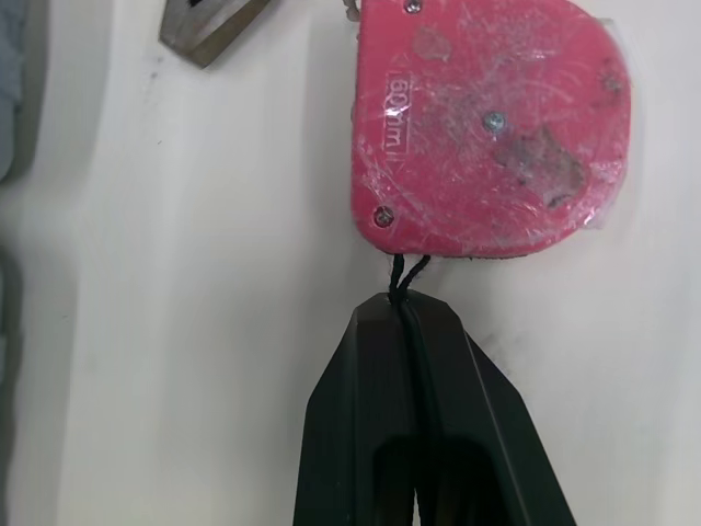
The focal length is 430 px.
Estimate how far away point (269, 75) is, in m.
0.112
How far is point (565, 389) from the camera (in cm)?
10.4
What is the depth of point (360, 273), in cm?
10.6
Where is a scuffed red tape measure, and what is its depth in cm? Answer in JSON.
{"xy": [493, 115], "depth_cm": 8.4}
